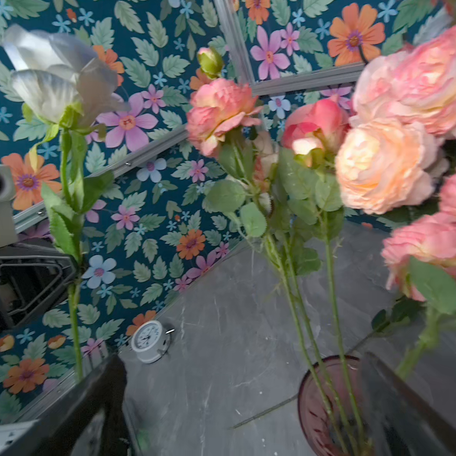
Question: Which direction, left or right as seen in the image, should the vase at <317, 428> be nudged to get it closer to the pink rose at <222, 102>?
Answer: left

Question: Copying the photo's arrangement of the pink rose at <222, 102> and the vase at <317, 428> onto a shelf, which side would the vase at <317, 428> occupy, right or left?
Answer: right

